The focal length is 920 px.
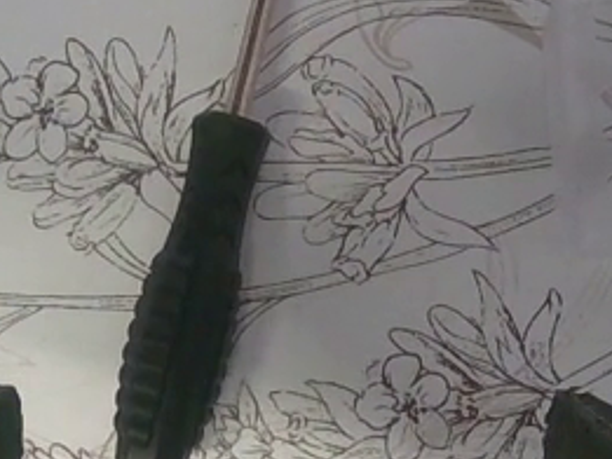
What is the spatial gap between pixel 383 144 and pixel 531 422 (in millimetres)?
64

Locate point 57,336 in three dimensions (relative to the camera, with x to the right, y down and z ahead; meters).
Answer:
(-0.055, 0.024, 0.202)

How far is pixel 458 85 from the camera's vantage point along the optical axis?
188 millimetres

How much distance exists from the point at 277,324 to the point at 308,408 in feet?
0.062

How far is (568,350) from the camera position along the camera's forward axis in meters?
0.183

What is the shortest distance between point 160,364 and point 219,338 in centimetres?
1.3

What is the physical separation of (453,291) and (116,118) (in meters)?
0.081

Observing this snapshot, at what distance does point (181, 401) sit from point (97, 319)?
0.032 meters

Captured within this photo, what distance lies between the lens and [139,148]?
20.0 cm

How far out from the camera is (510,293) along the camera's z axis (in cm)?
18.5

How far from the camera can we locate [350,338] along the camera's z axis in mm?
190

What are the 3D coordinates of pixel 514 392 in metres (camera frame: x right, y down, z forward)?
(0.042, 0.033, 0.184)

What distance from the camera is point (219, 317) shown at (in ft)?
0.601

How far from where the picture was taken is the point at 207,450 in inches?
7.68

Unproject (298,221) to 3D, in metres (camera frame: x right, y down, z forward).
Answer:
(-0.002, -0.001, 0.193)

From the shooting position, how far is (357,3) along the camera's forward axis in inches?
7.58

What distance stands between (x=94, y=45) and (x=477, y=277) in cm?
9.6

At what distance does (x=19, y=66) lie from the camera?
206mm
